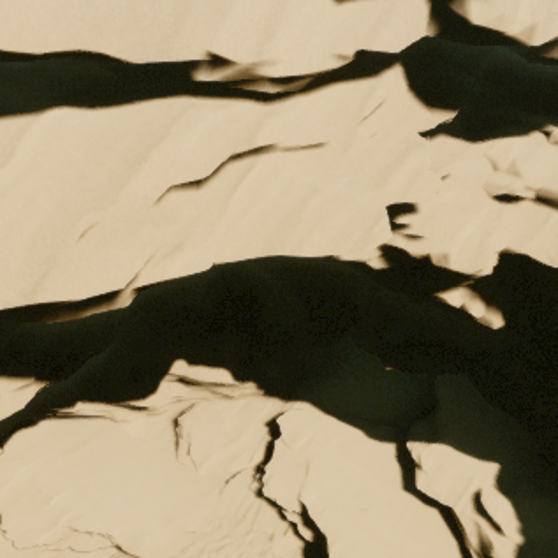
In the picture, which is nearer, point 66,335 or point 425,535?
point 66,335

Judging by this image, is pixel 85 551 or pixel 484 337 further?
pixel 85 551

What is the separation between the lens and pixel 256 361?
19.9m

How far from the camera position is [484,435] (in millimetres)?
17512

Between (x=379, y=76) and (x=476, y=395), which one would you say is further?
(x=476, y=395)

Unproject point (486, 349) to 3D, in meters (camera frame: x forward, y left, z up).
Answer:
(13.64, -5.30, -1.81)

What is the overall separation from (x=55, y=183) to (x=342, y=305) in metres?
8.41

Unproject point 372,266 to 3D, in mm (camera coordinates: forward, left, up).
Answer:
(11414, -1951, 213)

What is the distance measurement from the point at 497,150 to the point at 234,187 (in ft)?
19.1

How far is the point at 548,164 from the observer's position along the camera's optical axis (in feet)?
35.9

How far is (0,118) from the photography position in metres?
9.17

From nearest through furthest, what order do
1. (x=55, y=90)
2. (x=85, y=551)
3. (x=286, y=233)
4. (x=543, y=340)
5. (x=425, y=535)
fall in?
(x=286, y=233) → (x=55, y=90) → (x=543, y=340) → (x=425, y=535) → (x=85, y=551)

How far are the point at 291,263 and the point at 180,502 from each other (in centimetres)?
939

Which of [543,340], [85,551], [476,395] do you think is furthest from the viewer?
[476,395]

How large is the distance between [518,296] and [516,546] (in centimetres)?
737

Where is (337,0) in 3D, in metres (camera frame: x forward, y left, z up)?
(9.43, -1.00, 4.37)

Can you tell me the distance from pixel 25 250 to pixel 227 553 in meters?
12.6

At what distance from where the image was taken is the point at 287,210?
8979 millimetres

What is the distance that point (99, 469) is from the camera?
19.5 meters

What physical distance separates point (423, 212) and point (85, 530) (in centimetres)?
1441

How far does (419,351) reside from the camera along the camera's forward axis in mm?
15102

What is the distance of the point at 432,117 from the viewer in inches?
422

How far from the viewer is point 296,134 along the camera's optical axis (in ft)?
31.9
